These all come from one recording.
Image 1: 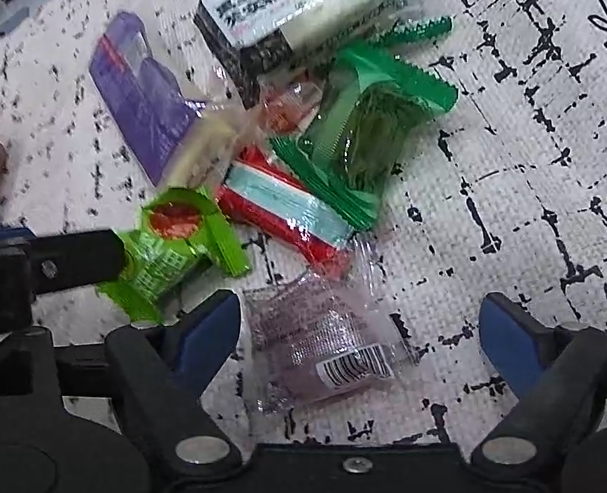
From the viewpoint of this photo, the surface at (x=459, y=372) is 15.1 cm away.
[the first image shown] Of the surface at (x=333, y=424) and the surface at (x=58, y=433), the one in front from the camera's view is the surface at (x=58, y=433).
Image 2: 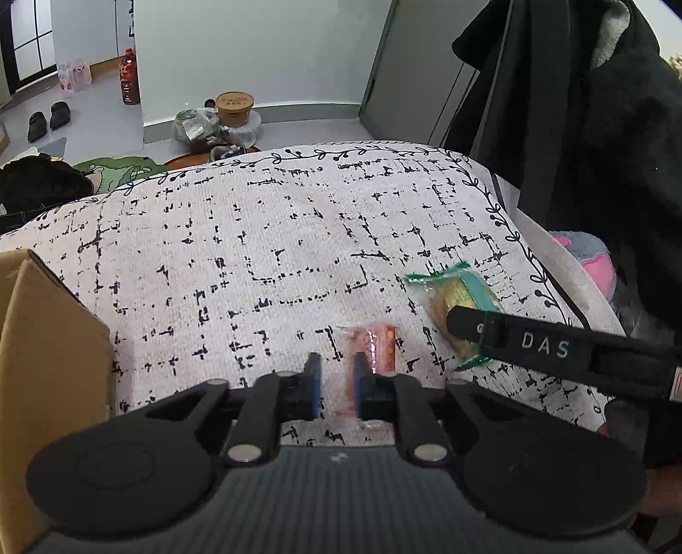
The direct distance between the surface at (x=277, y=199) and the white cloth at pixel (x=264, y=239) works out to 3.6 cm.
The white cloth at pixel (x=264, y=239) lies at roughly 22.5 cm from the camera.
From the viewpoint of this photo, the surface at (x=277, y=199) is 23.8 cm away.
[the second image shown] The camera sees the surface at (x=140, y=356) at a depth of 16.7 cm.
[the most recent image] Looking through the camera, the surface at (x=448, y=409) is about 8.7 cm away.
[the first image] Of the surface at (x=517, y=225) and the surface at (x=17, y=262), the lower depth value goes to the surface at (x=17, y=262).
